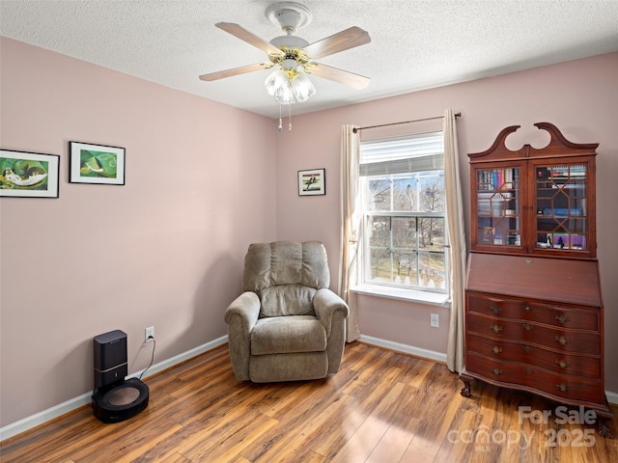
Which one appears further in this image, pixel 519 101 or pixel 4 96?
pixel 519 101

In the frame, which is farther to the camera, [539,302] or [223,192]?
[223,192]

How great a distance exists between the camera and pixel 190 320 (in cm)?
329

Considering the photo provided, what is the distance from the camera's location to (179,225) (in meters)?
3.14

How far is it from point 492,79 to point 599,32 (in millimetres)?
747

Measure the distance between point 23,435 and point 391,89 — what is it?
3800mm

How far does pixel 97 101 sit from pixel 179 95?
732mm

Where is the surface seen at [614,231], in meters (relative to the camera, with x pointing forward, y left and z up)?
(2.38, -2.13, 0.00)

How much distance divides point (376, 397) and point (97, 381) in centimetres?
204

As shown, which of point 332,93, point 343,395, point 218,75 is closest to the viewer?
point 218,75

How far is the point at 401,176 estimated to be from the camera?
3.42m

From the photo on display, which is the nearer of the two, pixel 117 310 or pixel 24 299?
pixel 24 299

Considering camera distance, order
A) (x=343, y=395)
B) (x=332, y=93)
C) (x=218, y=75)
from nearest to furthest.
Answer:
(x=218, y=75), (x=343, y=395), (x=332, y=93)

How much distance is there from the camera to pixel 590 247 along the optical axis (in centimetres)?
224

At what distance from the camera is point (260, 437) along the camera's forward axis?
214 centimetres

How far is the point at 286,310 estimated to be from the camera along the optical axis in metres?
3.23

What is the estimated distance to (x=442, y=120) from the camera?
3053 mm

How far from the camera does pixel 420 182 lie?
10.9 ft

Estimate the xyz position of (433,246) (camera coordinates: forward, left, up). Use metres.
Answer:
(3.27, -1.19, -0.14)

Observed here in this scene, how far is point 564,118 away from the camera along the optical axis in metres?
2.53

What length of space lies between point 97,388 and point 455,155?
3.33 m

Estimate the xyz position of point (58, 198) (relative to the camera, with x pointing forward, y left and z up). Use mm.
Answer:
(2361, 1734, 231)

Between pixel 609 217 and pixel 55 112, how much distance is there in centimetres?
392
